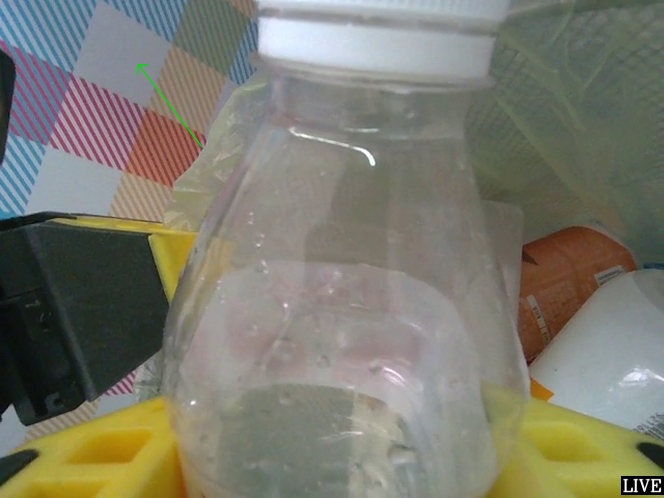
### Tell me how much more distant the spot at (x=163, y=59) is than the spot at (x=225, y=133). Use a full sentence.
Measured from the camera, the spot at (x=163, y=59) sits behind the spot at (x=225, y=133) by 36.9 centimetres.

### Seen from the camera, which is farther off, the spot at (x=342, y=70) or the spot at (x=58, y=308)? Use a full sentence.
Comparing the spot at (x=342, y=70) with the spot at (x=58, y=308), the object at greater depth is the spot at (x=58, y=308).

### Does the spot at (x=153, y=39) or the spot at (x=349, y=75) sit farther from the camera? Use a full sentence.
Out of the spot at (x=153, y=39) and the spot at (x=349, y=75), the one further from the camera is the spot at (x=153, y=39).

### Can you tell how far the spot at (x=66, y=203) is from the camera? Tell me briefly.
The camera depth at the spot at (x=66, y=203) is 49.6 centimetres.

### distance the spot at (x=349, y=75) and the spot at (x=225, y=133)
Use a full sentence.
The distance of the spot at (x=349, y=75) from the spot at (x=225, y=133) is about 8.7 centimetres.

